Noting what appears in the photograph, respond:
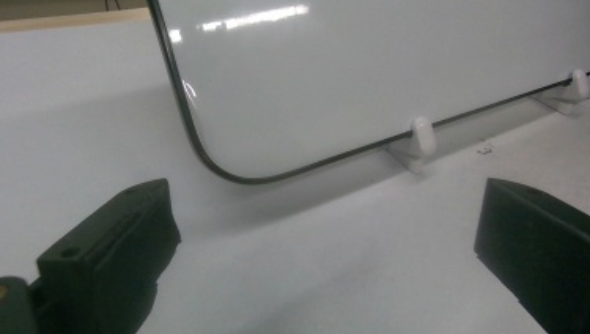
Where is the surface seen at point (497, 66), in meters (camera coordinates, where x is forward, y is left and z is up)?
(0.235, -0.139, 0.068)

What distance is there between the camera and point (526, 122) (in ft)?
0.89

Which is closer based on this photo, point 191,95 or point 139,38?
point 191,95

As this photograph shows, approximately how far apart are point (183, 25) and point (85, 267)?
0.379ft

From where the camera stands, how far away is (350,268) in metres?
0.17

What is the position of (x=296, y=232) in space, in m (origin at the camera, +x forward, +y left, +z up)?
(0.179, -0.001, -0.034)

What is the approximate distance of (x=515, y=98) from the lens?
24.6 centimetres

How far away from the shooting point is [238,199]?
192 mm

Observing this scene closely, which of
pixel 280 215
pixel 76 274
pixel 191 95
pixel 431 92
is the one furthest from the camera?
pixel 431 92

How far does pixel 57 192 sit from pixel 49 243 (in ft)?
0.11

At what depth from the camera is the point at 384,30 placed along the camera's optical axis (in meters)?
0.19

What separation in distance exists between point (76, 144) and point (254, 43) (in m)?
0.14

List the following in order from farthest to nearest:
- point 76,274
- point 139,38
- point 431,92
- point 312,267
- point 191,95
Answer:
point 139,38 > point 431,92 > point 312,267 > point 191,95 > point 76,274

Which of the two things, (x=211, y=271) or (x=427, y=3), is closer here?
(x=211, y=271)

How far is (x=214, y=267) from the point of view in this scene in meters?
0.16

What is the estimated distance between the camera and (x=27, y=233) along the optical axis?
0.16 m

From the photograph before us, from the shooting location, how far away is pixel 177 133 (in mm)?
226

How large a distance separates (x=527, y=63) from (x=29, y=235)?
32.9 centimetres

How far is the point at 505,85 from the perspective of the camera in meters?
0.24

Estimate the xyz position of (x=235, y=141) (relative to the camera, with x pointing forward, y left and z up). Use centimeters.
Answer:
(15.4, 2.7, 1.2)

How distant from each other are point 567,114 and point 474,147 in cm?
11.2

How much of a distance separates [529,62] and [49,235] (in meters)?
0.32

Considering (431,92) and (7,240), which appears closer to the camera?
(7,240)
